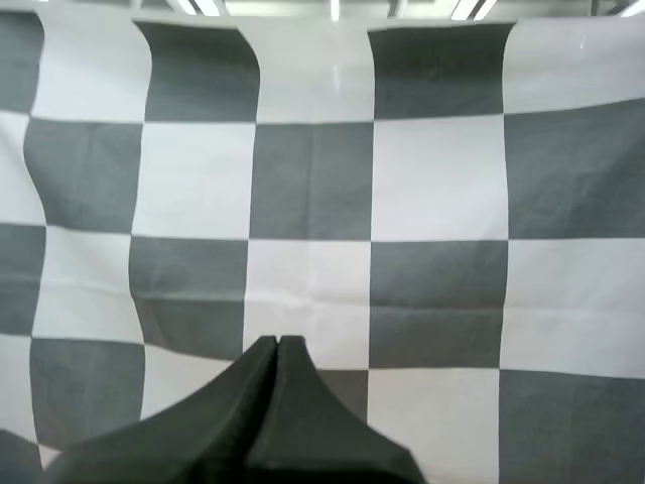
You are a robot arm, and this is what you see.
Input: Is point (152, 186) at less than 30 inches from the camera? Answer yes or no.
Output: Yes.
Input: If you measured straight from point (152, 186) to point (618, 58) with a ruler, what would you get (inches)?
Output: 22.7
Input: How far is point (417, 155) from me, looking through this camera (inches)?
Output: 18.4
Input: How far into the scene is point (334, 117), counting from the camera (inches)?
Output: 19.1
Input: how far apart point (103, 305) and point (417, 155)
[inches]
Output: 17.7
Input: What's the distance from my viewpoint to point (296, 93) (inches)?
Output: 19.4
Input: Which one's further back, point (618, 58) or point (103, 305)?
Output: point (103, 305)
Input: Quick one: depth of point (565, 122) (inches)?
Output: 17.5
